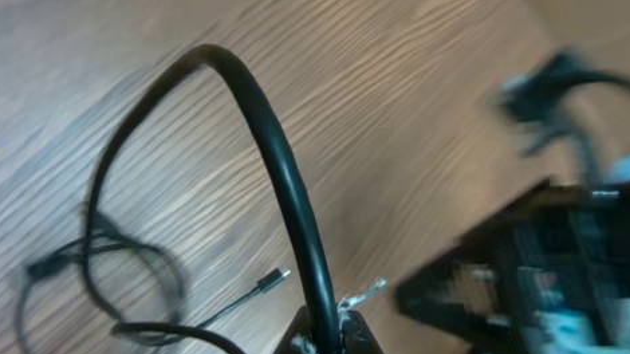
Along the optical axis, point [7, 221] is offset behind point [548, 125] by fifteen centimetres.
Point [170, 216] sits forty-one centimetres from the camera.
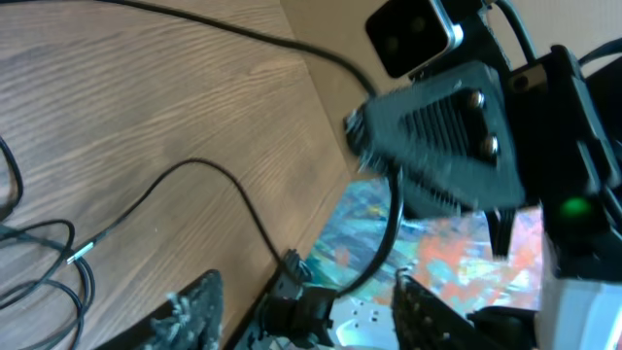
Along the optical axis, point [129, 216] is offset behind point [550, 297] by fourteen centimetres.
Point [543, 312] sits thirty centimetres from the camera.
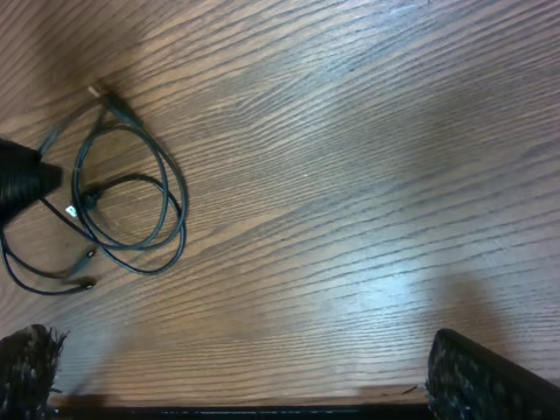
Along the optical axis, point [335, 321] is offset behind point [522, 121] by nine centimetres.
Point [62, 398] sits fifty-one centimetres from the camera.
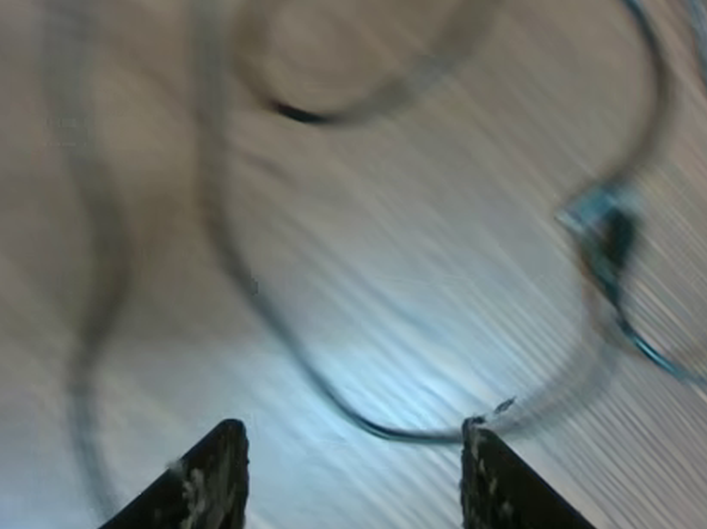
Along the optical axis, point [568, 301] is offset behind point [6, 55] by five centimetres.
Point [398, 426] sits twenty-eight centimetres from the camera.
